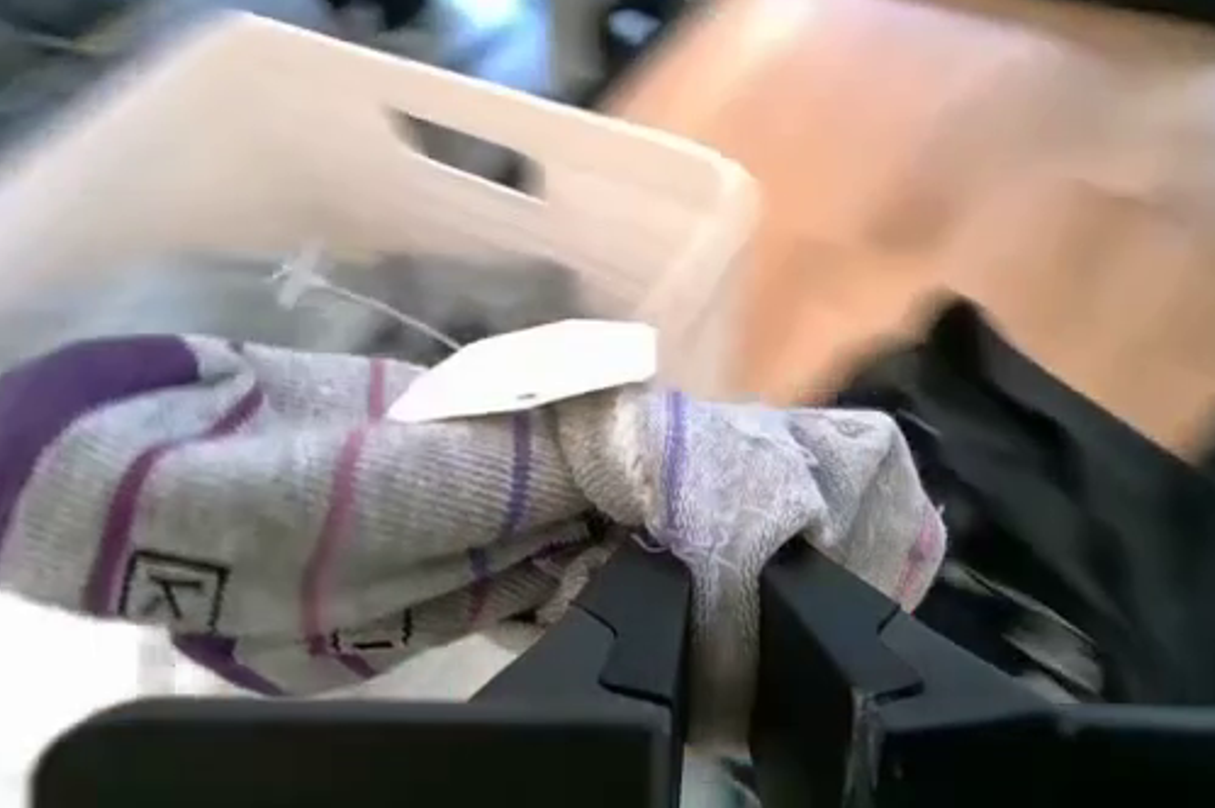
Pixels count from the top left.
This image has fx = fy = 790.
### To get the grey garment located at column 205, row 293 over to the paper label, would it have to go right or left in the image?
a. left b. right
b. right

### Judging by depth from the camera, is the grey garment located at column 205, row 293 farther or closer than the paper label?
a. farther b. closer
a. farther

